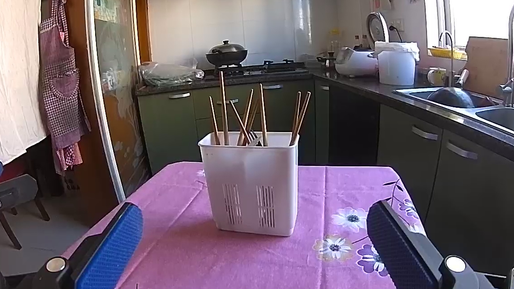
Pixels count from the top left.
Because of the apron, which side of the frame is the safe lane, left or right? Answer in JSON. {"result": "right"}
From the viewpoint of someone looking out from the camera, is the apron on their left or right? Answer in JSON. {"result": "left"}
